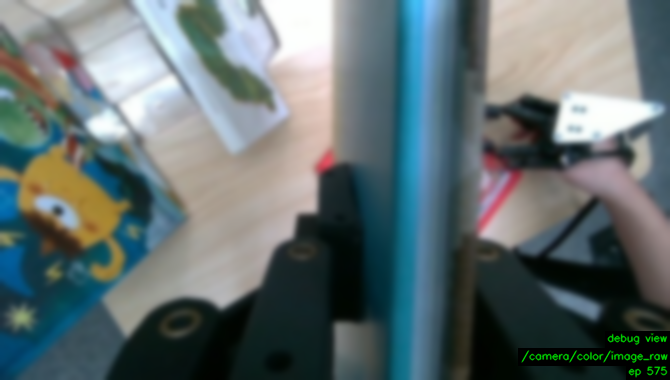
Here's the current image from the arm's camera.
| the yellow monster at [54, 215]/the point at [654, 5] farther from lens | the point at [654, 5] |
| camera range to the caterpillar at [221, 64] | 12.8 inches |
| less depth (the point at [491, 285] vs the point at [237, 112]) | the point at [491, 285] |
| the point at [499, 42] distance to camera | 19.1 inches |
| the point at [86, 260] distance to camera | 11.0 inches |
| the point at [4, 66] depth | 11.4 inches |
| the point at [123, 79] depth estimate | 14.9 inches |
